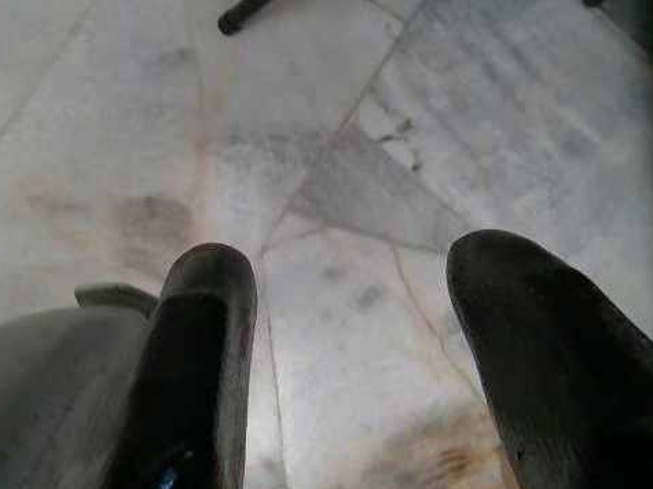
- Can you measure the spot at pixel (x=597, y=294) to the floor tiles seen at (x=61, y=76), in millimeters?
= 659
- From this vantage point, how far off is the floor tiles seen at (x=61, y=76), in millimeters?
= 607
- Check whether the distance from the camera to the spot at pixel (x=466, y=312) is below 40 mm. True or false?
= false
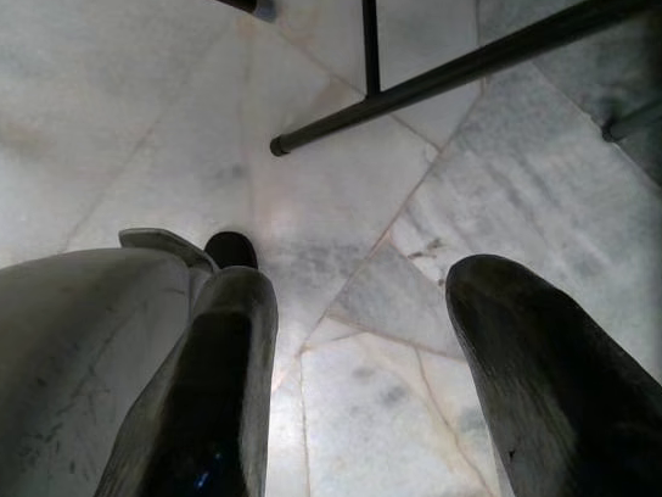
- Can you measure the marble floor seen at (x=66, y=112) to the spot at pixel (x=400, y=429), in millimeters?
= 593
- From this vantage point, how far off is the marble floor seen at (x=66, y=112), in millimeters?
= 597
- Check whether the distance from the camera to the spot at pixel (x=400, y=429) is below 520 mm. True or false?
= false
